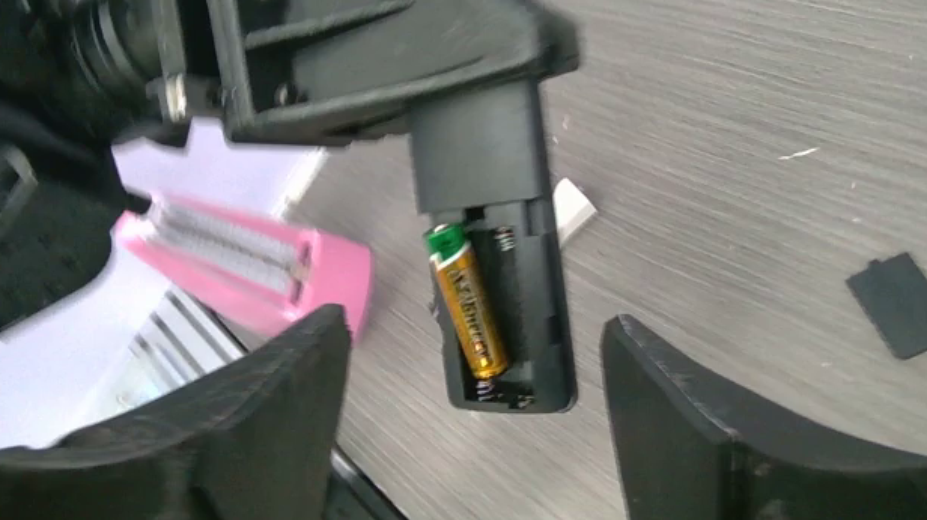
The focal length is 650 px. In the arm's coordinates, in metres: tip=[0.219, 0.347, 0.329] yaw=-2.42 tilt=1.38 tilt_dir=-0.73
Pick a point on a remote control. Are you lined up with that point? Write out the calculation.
Remote control: at (494, 148)
Where the gripper would land, going straight down: (520, 357)
Gap right in the image ≈ 0.008 m (measured parallel to the ground, though from here the point appears left of the landing spot)
Gap up in the image ≈ 0.045 m
Image right, in the arm's axes = (cos(yaw), sin(yaw)) = (cos(-2.42), sin(-2.42)) = (-0.751, -0.661)
Image up, in the arm's axes = (-sin(yaw), cos(yaw)) = (0.661, -0.751)
Move = gap right × image right + gap up × image up = 0.008 × (-0.751, -0.661) + 0.045 × (0.661, -0.751) = (0.024, -0.039) m
Target = tip + move = (0.219, 0.347) + (0.024, -0.039) = (0.243, 0.308) m
Length of the move = √(0.024² + (-0.039)²) = 0.046 m
Lined up (within 0.02 m)? 0.046 ≥ 0.02, so no
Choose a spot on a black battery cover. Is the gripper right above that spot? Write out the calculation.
Black battery cover: at (903, 304)
Where the gripper would land, going straight down: (520, 357)
Gap right in the image ≈ 0.114 m
Gap up in the image ≈ 0.094 m
Image right, in the arm's axes = (cos(yaw), sin(yaw)) = (cos(-2.42), sin(-2.42)) = (-0.751, -0.661)
Image up, in the arm's axes = (-sin(yaw), cos(yaw)) = (0.661, -0.751)
Move = gap right × image right + gap up × image up = 0.114 × (-0.751, -0.661) + 0.094 × (0.661, -0.751) = (-0.023, -0.146) m
Target = tip + move = (0.219, 0.347) + (-0.023, -0.146) = (0.196, 0.201) m
Length of the move = √((-0.023)² + (-0.146)²) = 0.148 m
Lined up (within 0.02 m)? 0.148 ≥ 0.02, so no
